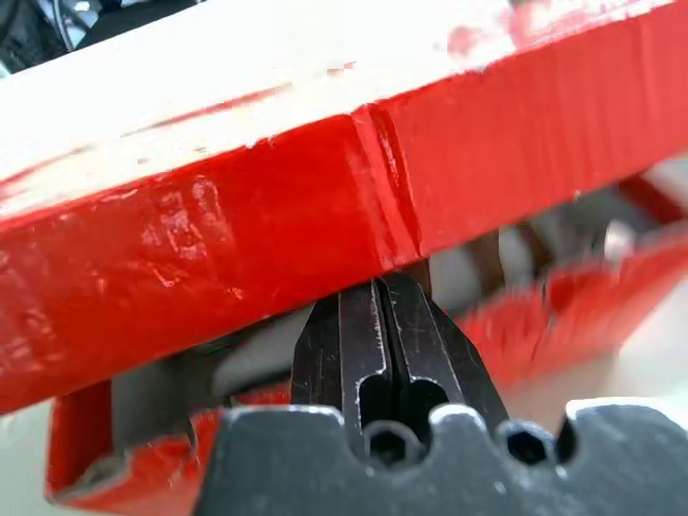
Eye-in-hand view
Seen from the camera, the point at (406,340) lies at a depth of 6.9 centimetres.
The segment joining the point at (483,319) and the point at (416,318) has a length of 4.1 centimetres.
The distance of the point at (434,478) from the point at (406,340) is about 2.4 centimetres.
Straight-line distance, the point at (549,79) to the point at (457,178): 2.5 centimetres.
From the look of it, the point at (483,319) is 10.6 centimetres from the camera.
Comparing the point at (457,178) with the point at (434,478), the nearer to the camera is the point at (434,478).
